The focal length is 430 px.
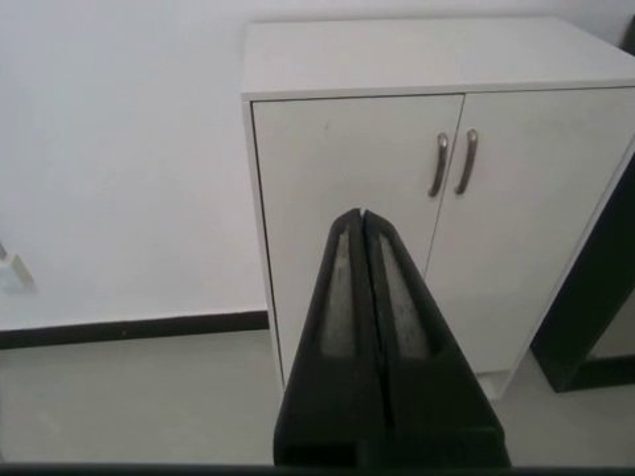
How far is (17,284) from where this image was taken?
947 mm

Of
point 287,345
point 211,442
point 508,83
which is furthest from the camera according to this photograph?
point 211,442

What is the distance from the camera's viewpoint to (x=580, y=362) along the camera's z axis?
2.990ft

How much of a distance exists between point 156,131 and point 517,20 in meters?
0.62

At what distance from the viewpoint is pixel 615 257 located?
2.572ft

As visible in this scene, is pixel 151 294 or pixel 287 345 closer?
pixel 287 345

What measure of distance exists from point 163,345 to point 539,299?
0.87 metres

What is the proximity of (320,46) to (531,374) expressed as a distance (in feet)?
2.99

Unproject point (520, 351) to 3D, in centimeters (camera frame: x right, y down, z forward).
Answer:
(40.9, 22.7, 85.9)

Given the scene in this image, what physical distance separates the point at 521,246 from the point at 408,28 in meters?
0.37

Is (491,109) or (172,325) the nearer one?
(491,109)

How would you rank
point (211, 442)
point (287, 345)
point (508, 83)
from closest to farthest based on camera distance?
point (508, 83) < point (287, 345) < point (211, 442)

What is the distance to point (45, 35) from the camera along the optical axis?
65.7 centimetres

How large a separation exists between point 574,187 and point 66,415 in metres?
1.11

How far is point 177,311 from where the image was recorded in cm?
108.0

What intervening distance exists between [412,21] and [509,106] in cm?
25.7

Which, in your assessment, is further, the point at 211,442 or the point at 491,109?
the point at 211,442

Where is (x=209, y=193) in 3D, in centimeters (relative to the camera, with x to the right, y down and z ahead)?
(-21.1, -8.8, 86.3)

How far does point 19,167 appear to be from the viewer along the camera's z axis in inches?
31.10

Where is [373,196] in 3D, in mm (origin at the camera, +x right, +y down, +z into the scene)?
(72, -54, 556)

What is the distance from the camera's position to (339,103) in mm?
466

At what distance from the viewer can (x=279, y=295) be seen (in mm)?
652

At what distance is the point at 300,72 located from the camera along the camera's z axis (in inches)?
19.29
